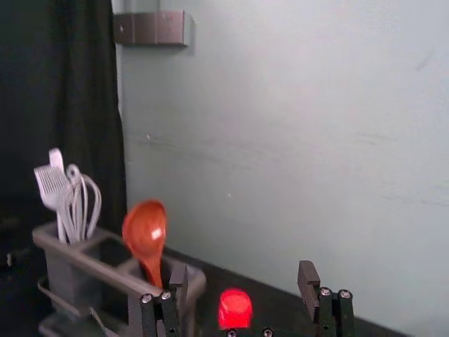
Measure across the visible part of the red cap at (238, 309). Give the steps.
Physical span ≈ 3.1 cm
Edges: (219, 309), (252, 309)
Apparent span = 252 − 219 = 33 px
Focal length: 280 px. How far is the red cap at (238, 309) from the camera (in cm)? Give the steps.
Depth = focal length × physical span ÷ apparent span = 280 × 3.1 ÷ 33 = 26.3 cm
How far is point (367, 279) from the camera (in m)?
0.760
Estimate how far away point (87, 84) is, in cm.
88.8
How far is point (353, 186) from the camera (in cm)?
71.9
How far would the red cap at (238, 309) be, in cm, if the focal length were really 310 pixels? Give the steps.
Depth = focal length × physical span ÷ apparent span = 310 × 3.1 ÷ 33 = 29.1 cm
